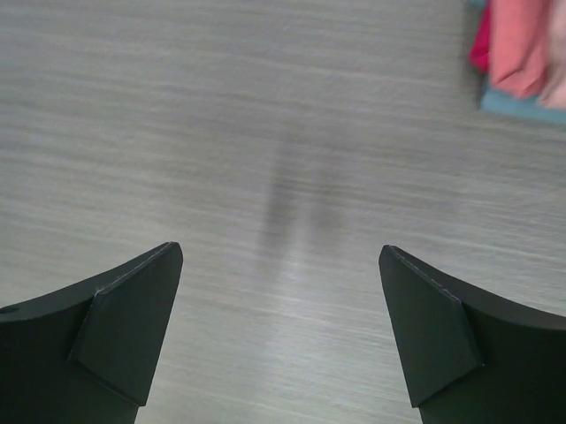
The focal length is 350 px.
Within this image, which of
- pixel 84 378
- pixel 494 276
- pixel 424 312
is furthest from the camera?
pixel 494 276

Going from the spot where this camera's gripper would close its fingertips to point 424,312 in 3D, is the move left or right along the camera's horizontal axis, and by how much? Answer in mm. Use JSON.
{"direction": "right", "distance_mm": 45}

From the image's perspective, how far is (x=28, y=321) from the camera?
0.063 meters

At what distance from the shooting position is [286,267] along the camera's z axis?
0.989 ft

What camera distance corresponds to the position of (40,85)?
12.97 inches

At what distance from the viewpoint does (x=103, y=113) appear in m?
0.322

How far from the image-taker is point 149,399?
317 mm

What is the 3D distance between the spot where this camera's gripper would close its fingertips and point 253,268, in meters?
0.161

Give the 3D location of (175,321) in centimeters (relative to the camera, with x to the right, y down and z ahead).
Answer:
(-9.9, 10.0, 31.4)

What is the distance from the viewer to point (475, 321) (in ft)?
0.250

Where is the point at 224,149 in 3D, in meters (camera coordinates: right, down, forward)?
(-0.053, -0.055, 0.308)

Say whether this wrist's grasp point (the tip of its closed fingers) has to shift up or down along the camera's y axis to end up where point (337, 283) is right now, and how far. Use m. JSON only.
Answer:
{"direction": "down", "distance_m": 0.043}

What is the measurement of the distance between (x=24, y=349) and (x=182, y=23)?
32.3 centimetres

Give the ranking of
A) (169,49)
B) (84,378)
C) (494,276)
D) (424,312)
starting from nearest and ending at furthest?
(84,378) < (424,312) < (494,276) < (169,49)

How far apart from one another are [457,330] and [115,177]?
0.315 metres

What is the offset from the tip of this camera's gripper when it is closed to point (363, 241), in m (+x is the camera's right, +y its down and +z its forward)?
(0.069, 0.007, 0.144)

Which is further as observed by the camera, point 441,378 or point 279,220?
point 279,220

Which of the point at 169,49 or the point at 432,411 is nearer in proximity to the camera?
the point at 432,411

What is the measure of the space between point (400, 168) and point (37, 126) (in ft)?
1.116

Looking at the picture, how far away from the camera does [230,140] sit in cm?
30.7

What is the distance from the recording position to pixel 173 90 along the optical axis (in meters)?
0.314

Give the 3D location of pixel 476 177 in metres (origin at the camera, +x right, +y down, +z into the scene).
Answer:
(0.158, -0.028, 0.283)

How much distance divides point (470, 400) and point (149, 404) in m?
0.321

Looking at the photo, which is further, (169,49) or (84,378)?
(169,49)

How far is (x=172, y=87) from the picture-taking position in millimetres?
314

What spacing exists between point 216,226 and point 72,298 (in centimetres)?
22.5

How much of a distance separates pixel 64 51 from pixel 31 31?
40 millimetres
